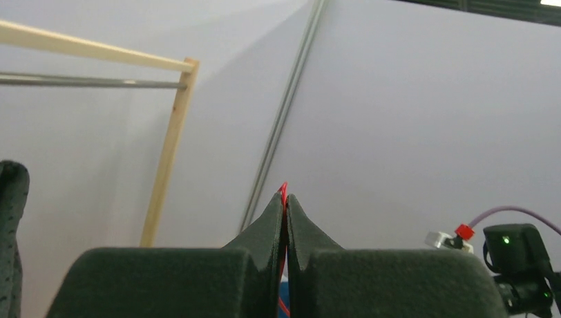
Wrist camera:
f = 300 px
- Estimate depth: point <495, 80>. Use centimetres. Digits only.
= 72.3
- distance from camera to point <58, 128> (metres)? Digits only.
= 0.508
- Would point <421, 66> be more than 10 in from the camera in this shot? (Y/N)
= Y.
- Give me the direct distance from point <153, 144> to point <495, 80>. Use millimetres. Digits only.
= 835
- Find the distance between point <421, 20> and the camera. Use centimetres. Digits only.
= 80.7
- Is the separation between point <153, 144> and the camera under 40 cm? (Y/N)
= N.
